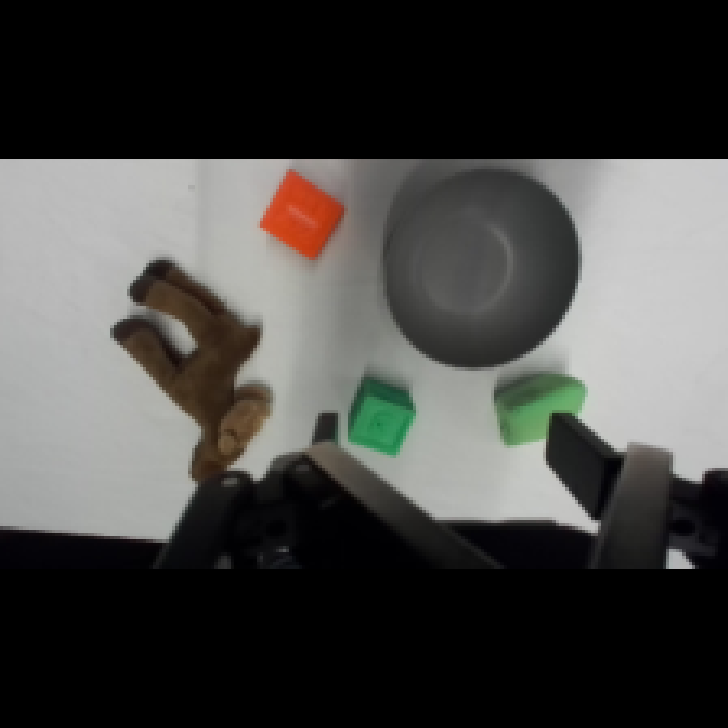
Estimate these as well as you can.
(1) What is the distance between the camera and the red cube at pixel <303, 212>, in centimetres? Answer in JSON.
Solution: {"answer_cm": 34.4}
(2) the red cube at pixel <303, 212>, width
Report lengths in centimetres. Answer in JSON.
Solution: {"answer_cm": 5.5}
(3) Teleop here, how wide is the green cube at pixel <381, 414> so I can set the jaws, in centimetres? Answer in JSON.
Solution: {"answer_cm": 6.1}
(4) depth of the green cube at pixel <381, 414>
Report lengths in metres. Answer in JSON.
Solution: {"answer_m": 0.405}
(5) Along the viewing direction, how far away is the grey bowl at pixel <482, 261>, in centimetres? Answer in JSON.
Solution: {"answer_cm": 40.4}
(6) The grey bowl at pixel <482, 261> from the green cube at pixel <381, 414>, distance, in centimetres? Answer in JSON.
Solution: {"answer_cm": 18.9}
